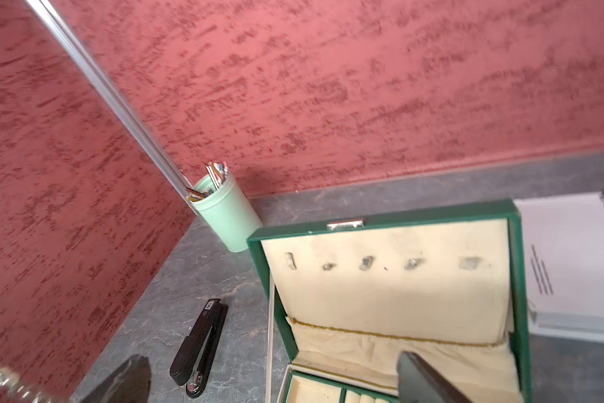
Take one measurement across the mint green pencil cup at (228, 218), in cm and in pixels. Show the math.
Physical size ≈ 9.8 cm
Edges: (213, 230), (249, 202)
Size in the image = √((249 − 213)² + (230 − 202)²) = 46 px
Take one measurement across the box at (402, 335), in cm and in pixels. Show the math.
Physical size ≈ 23.9 cm
Edges: (284, 344), (527, 326)
Size in the image = √((527 − 284)² + (344 − 326)²) = 244 px
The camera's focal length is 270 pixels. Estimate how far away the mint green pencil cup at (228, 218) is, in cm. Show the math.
Depth = focal length × physical size / size in the image = 270 × 9.8 / 46 = 57.5 cm
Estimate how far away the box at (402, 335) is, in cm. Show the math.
Depth = focal length × physical size / size in the image = 270 × 23.9 / 244 = 26.4 cm
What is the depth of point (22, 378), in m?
0.561
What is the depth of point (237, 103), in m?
0.615
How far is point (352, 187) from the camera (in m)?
0.605
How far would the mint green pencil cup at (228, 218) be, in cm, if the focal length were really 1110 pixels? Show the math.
Depth = focal length × physical size / size in the image = 1110 × 9.8 / 46 = 236.5 cm
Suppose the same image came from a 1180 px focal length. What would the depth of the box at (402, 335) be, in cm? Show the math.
Depth = focal length × physical size / size in the image = 1180 × 23.9 / 244 = 115.6 cm
